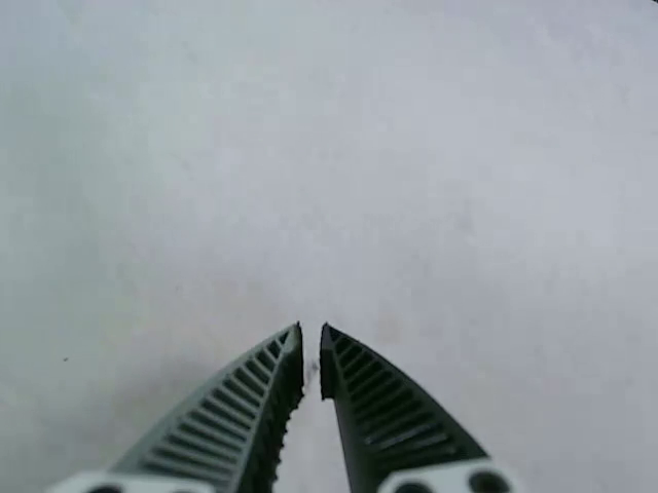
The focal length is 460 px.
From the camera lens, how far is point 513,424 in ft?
0.56

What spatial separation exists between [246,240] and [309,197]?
0.105 ft

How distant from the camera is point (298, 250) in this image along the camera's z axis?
0.587ft

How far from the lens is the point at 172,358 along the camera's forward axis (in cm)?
15.7

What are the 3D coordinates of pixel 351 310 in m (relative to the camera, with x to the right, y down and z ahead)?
(0.008, 0.024, 0.174)

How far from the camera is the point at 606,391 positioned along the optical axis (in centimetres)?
18.1

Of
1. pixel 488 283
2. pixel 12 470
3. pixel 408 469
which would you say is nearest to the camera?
pixel 408 469

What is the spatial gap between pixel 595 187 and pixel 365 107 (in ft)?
0.37

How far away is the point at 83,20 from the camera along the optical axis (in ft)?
0.65

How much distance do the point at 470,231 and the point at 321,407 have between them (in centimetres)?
9.5

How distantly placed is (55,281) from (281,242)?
0.258 feet

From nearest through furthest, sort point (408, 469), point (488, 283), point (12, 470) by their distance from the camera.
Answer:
point (408, 469) → point (12, 470) → point (488, 283)

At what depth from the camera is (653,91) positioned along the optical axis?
0.25m

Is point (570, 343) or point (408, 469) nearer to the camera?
point (408, 469)

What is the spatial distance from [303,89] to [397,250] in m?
0.08

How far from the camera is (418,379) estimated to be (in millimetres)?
170

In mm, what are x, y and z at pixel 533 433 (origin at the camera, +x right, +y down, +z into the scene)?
(74, 68, 170)

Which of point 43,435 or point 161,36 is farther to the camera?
point 161,36

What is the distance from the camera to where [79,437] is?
0.14 meters

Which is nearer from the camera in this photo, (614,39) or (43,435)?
(43,435)

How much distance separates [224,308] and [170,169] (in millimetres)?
60

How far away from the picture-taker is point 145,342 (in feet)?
0.52

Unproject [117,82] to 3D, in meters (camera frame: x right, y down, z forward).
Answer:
(-0.087, -0.068, 0.191)
